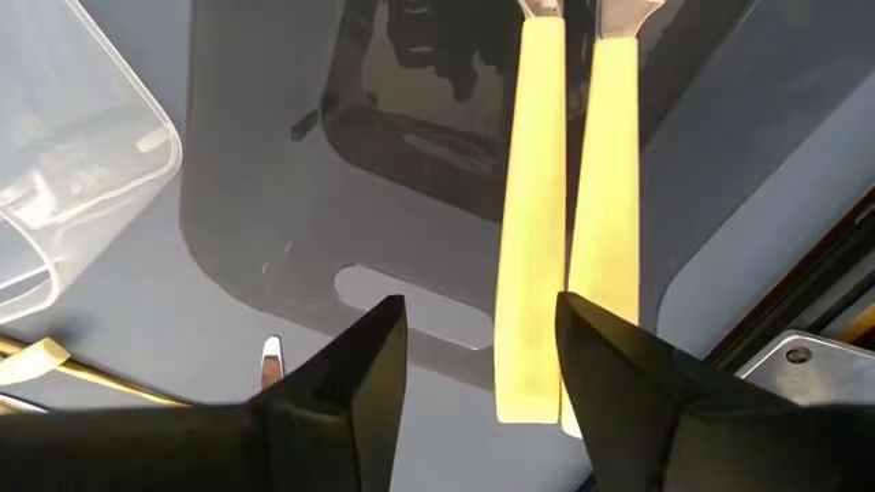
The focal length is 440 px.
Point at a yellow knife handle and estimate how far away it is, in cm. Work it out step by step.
Location: (533, 231)
Edge pixels: (504, 219), (565, 221)
Apparent span = √((565 − 504)² + (221 − 219)²) = 61 px
Actual span ≈ 1.6 cm
Distance from the camera = focal length × actual span ÷ apparent span = 440 × 1.6 ÷ 61 = 11.5 cm
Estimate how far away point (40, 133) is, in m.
0.20
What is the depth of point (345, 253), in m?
0.22
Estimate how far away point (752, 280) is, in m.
0.20
